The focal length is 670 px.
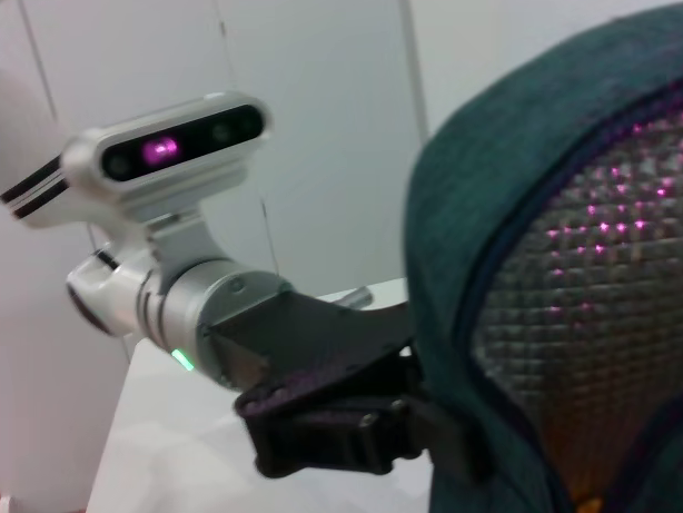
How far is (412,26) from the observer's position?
49.17 inches

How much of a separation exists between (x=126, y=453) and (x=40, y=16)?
3.424 feet

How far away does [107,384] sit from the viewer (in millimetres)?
1586

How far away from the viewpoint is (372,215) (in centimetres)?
139.5

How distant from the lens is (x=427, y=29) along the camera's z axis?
1.179 meters

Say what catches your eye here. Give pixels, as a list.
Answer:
- fabric (448,235)

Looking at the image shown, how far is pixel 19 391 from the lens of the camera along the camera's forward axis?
1.569m

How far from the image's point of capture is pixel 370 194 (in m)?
1.379

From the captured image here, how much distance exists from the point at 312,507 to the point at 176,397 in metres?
0.208

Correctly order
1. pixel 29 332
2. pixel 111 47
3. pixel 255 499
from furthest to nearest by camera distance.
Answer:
pixel 29 332, pixel 111 47, pixel 255 499

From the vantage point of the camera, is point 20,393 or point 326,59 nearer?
point 326,59

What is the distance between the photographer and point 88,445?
64.12 inches

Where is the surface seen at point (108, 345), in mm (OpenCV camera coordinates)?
(-532, 204, 1558)

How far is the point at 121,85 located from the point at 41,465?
94.1cm

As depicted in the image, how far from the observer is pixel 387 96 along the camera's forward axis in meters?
1.317

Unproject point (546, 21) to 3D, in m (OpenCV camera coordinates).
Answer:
(0.244, -0.279, 0.805)

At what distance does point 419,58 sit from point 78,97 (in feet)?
2.132

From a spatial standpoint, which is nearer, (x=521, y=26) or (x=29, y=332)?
(x=521, y=26)
